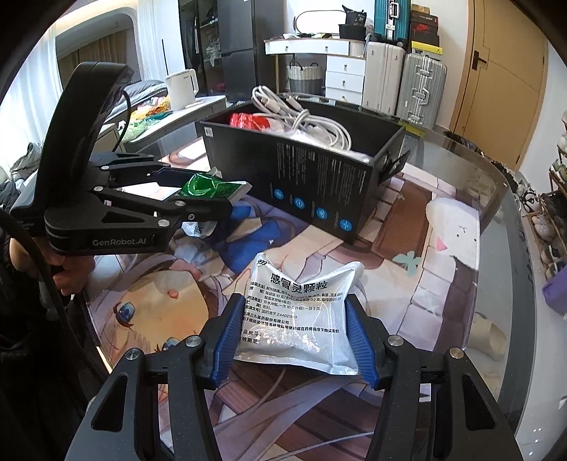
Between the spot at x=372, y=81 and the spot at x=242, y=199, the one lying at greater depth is the spot at x=372, y=81.
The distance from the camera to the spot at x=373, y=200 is 16 cm.
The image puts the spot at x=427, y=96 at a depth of 111 cm.
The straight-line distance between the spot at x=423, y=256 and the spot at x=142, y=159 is 27 cm.
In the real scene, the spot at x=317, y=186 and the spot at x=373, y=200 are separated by 5 cm, point to point.
